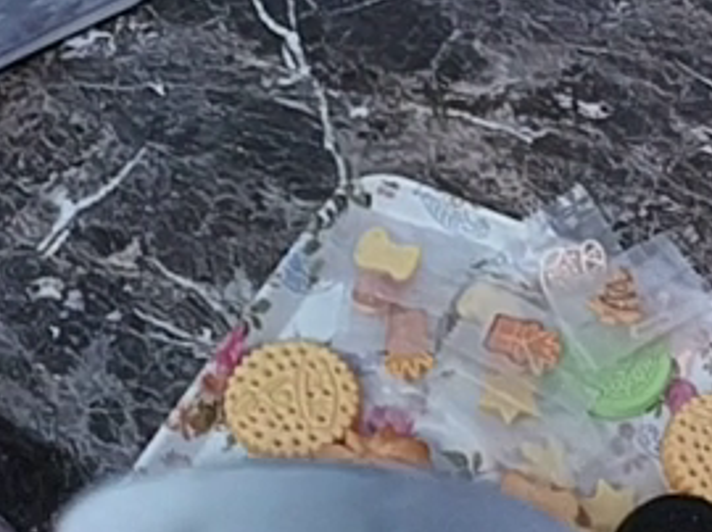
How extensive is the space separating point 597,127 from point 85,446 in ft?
0.856

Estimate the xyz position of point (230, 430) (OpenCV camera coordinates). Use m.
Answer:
(-0.044, 0.058, 0.314)

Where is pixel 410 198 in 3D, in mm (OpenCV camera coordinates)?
(22, -27, 361)

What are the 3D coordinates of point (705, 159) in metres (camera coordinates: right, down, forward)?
(0.159, -0.048, 0.388)

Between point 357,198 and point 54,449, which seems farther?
point 357,198

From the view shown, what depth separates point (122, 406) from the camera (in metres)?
0.327

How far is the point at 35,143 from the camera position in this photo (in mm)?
412

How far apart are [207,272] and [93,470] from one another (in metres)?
0.093

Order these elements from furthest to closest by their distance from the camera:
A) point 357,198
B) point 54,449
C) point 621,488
point 357,198 > point 54,449 > point 621,488

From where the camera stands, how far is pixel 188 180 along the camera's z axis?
15.45 inches

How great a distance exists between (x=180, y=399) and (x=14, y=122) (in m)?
0.184

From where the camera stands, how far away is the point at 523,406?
310 millimetres

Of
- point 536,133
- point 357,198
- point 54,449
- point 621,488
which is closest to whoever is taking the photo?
point 621,488

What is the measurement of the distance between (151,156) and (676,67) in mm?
259

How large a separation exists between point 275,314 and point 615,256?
0.426 ft

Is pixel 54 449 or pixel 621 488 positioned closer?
pixel 621 488

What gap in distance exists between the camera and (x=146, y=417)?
1.062 ft

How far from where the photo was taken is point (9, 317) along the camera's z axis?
0.353 m

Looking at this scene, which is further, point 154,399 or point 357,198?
point 357,198

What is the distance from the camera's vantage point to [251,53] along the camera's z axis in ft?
1.449

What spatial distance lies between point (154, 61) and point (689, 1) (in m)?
0.288

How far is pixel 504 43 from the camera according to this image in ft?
1.437

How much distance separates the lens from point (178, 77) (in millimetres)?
434
